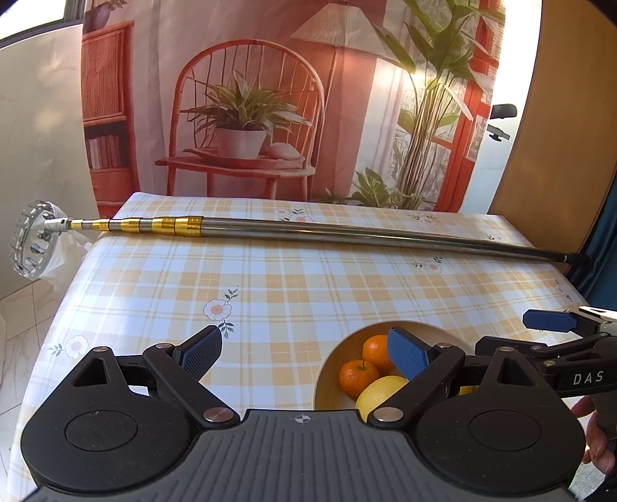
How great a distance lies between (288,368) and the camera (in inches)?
10.24

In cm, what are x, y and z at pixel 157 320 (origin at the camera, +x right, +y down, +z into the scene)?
(-15.6, 6.4, 27.7)

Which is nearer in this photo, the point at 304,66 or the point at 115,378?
the point at 115,378

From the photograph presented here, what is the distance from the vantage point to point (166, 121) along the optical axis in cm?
66.8

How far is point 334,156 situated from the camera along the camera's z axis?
773 mm

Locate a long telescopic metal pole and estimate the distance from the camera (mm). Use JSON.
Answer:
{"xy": [309, 232], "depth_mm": 414}

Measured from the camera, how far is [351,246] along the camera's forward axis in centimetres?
43.5

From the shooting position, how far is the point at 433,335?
282 mm

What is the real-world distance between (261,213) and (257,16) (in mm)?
521

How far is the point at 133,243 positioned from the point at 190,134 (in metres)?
0.467

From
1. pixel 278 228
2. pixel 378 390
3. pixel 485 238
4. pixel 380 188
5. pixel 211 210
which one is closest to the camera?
pixel 378 390

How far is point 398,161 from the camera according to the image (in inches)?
30.52

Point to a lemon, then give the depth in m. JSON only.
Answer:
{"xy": [380, 391], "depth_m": 0.195}

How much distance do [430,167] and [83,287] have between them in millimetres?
879

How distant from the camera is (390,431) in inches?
2.12

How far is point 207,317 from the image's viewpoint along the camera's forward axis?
0.967 ft

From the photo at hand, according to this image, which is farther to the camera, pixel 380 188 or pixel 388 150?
pixel 380 188

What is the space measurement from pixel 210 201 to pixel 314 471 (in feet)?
1.674

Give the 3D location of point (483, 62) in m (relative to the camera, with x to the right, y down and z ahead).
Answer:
(0.520, -0.572, 0.561)
